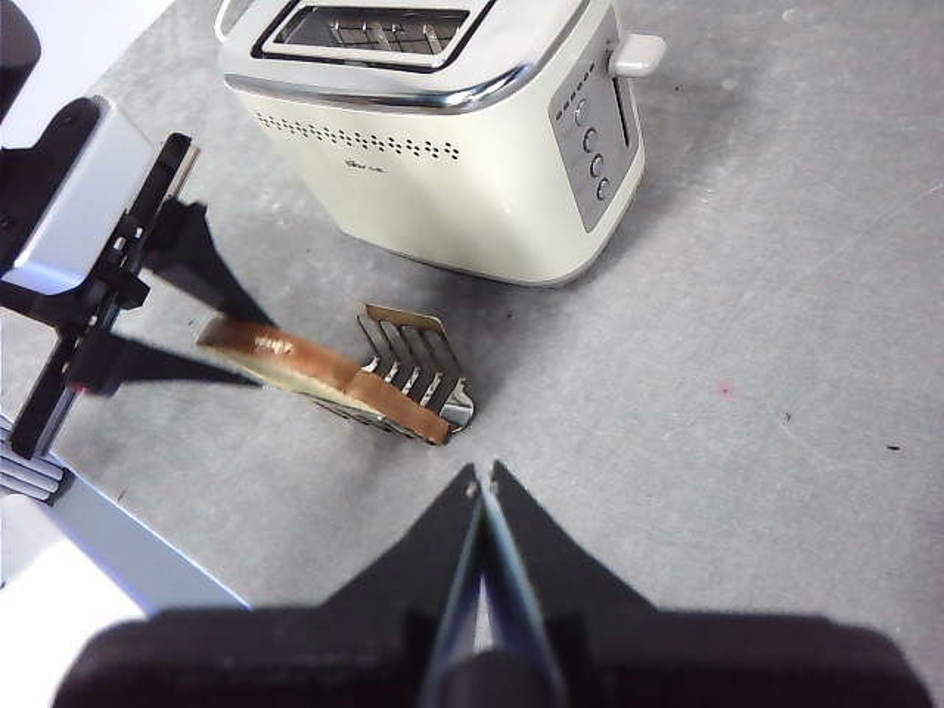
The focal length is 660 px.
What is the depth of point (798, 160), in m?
0.465
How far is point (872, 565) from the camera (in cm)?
33.0
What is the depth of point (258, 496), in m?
0.473
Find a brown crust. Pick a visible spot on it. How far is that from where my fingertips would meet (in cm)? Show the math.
Where the fingertips would meet: pixel (489, 511), depth ≈ 12.3 cm
Brown crust: pixel (263, 342), depth ≈ 34.1 cm
Forward = object depth − fingertip depth = 34.1 − 12.3 = 21.8 cm
Right of the fingertips ≈ -11.4 cm
Down from the fingertips ≈ -3.4 cm
Straight-line distance = √(forward² + right² + down²) = √(21.8² + (-11.4)² + (-3.4)²) = 24.8 cm
